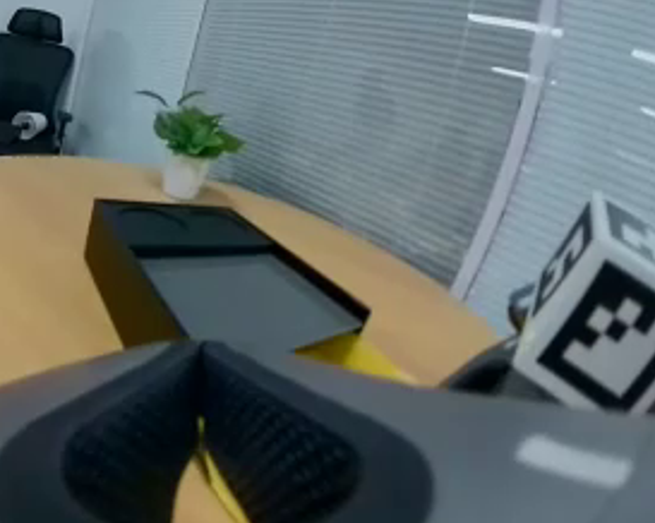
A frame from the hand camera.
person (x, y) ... Not visible
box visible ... Yes
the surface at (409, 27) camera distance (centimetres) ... 80.8
